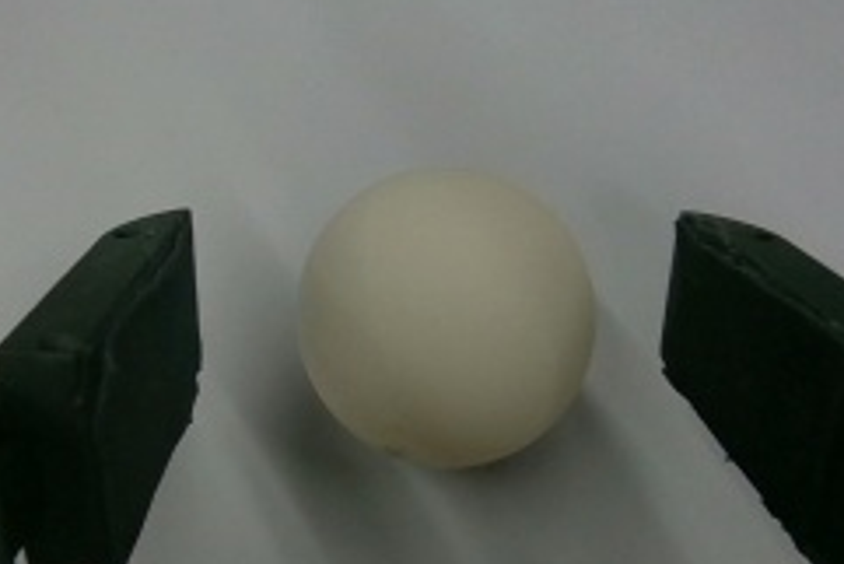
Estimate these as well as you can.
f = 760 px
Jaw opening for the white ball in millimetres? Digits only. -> 37
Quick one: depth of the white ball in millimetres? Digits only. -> 87
